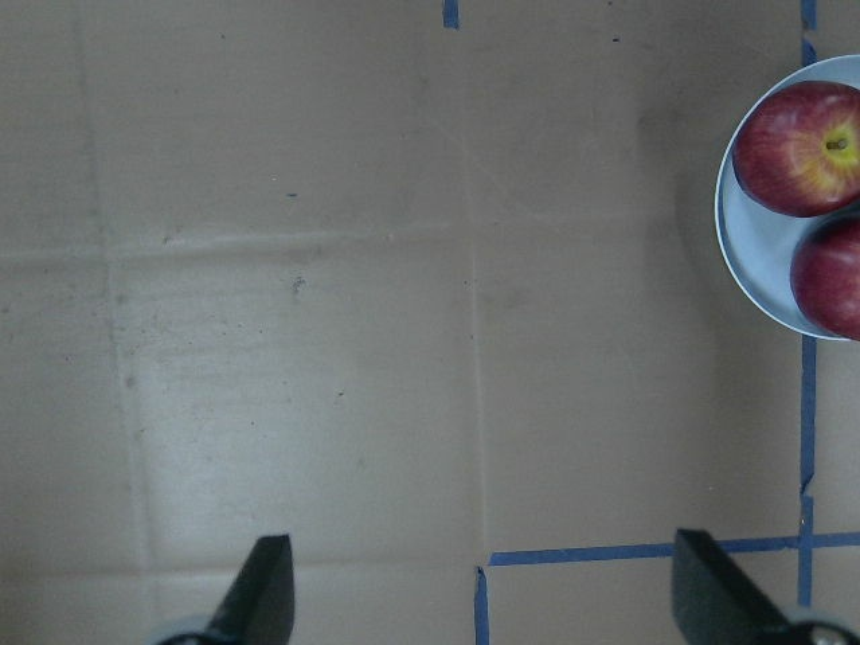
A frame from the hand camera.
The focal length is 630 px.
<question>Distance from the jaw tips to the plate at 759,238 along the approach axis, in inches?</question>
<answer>About 10.6in.</answer>
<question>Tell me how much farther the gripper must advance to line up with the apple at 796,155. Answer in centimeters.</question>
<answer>Still 20.7cm.</answer>
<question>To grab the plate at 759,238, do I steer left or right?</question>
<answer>Right, no doubt.</answer>
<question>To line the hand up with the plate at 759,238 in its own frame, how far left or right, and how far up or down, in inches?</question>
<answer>Go 8.1in right and 3.3in up.</answer>
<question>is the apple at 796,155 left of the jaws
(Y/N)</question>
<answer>N</answer>
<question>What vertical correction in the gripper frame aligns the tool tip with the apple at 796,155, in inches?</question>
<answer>It's 5.1in up.</answer>
